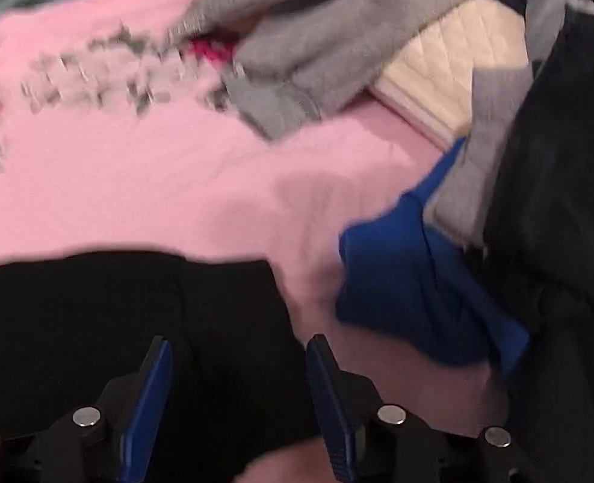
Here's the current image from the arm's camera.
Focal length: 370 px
The camera depth at the quilted cream cover at pixel <445, 63> is 0.259 m.
The distance from the camera to the spot at <83, 179> exceeds that to the spot at <396, 297> by 0.055 m.
Between the spot at <517, 141> and the spot at <2, 165>, the one that lies farther from the camera is the spot at <2, 165>.
The camera is separated from the spot at <34, 76> by 0.318 m.
Out of the spot at <364, 406> and the spot at <224, 54>, the one further from the camera is the spot at <224, 54>.
